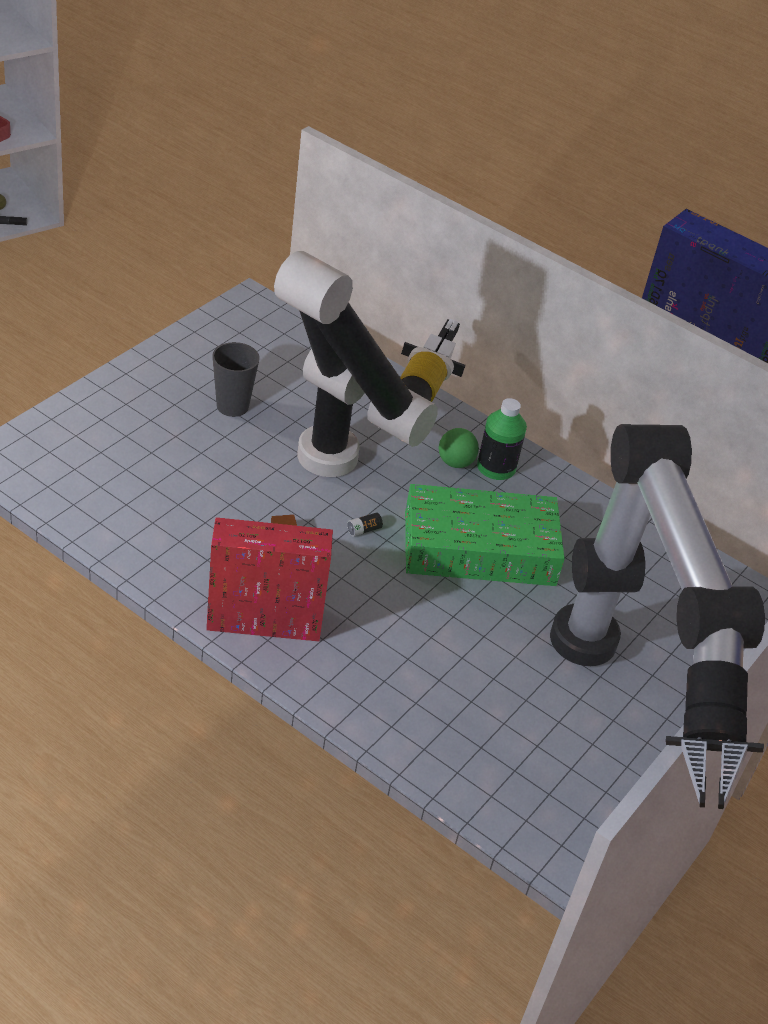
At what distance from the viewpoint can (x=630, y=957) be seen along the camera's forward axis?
2.56 metres

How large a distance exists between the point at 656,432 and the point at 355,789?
1149 millimetres

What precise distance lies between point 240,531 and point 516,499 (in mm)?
502

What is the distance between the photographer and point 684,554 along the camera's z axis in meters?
1.81

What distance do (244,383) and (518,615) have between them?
601mm

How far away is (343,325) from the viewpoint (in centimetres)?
211.4

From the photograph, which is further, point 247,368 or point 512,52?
point 512,52

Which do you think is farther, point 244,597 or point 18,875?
point 18,875

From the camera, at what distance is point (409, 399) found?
2278mm

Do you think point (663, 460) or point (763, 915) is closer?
point (663, 460)

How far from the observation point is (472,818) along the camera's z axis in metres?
1.93

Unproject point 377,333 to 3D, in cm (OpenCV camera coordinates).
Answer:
(-1.3, -34.4, 280.4)

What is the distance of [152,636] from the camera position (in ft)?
9.70

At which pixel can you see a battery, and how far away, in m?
(365,524), 2.275 m

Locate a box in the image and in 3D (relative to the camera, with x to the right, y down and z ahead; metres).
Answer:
[483,535], at (0.153, 0.036, 2.232)

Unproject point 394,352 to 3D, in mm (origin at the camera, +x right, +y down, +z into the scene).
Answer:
(20, -307, 2801)

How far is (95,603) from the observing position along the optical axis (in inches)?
118.11

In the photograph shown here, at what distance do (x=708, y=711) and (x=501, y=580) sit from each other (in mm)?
592

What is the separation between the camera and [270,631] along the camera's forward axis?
210.8 centimetres
